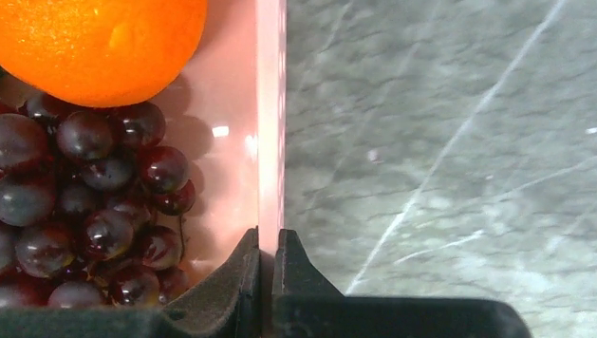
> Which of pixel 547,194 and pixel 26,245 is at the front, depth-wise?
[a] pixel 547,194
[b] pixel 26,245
[b]
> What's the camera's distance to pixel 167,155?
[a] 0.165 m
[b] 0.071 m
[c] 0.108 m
[a]
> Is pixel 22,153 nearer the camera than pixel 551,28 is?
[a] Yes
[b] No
[a]
